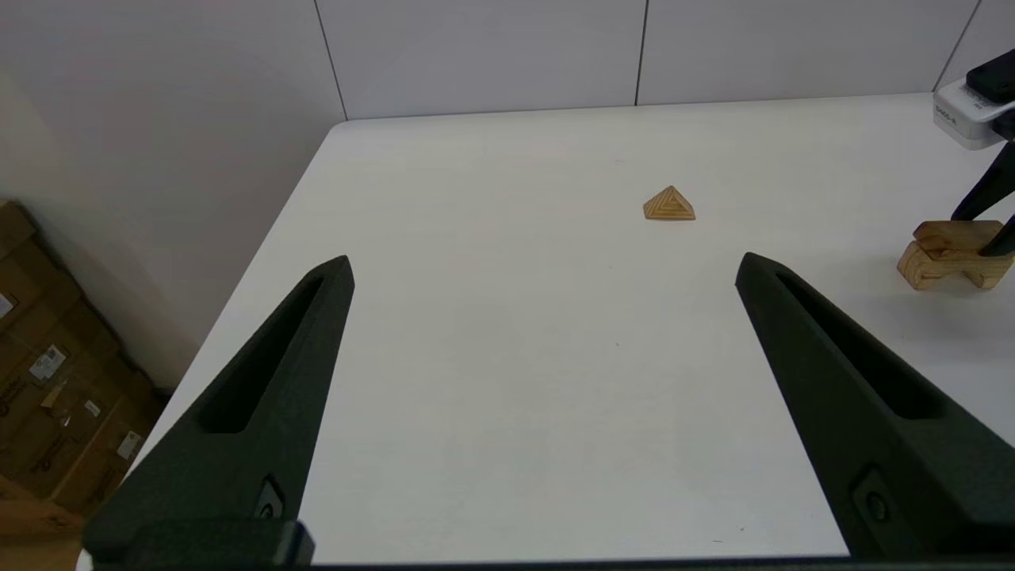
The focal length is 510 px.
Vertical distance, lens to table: 28.5 centimetres.
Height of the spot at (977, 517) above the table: 22.1 centimetres.
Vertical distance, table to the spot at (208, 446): 22.5 centimetres.
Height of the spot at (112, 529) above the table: 22.8 centimetres.
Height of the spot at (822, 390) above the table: 21.0 centimetres.
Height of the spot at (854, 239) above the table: 0.0 centimetres.
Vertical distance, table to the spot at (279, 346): 21.8 centimetres.
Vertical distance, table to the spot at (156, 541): 22.9 centimetres.
